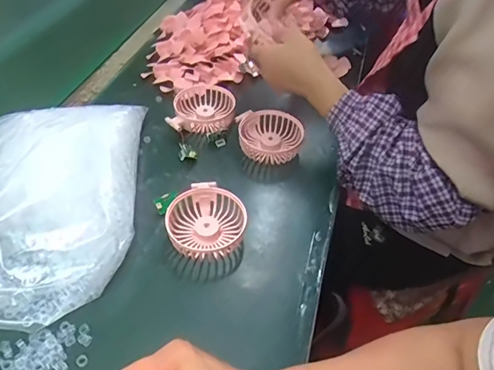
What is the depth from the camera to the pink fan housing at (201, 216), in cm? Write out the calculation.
Edge pixels: (164, 220), (247, 220)
True span across the line of sight ~ 9.4 cm
Span in the image = 247 - 164 = 83 px
Focal length ~ 410 px
Depth = focal length * true span / span in the image = 410 * 9.4 / 83 = 46.4 cm
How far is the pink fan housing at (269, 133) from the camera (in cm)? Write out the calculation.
Edge pixels: (238, 137), (304, 137)
True span across the line of sight ~ 9.2 cm
Span in the image = 304 - 238 = 66 px
Depth = focal length * true span / span in the image = 410 * 9.2 / 66 = 57.2 cm
